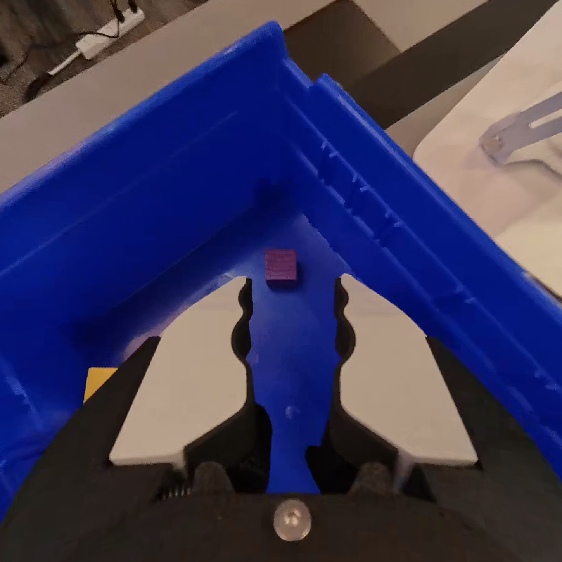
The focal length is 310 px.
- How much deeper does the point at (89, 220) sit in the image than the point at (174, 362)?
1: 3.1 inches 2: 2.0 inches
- 1: 3.1 inches
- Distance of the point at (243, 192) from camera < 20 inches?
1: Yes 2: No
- 1: Yes
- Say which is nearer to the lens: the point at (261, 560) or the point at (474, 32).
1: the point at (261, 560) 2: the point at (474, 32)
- 1: the point at (261, 560)
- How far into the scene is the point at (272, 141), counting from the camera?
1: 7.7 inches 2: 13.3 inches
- 1: 7.7 inches
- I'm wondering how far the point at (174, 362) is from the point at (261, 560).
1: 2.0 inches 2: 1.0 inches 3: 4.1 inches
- 1: 2.0 inches
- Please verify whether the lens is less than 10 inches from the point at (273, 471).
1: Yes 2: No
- 1: Yes
